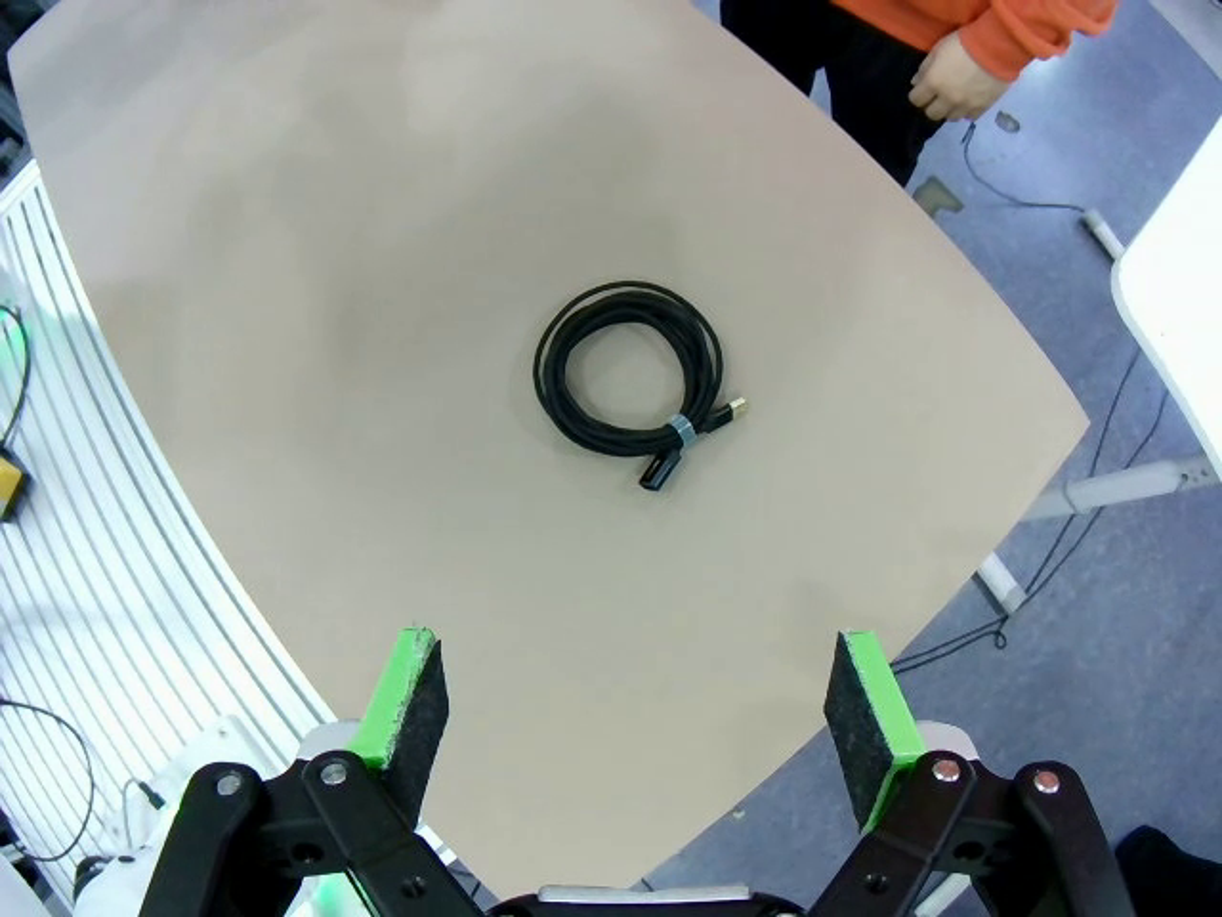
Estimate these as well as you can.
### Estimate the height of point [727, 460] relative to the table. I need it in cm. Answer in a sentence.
Point [727, 460] is 0.0 centimeters above the table.

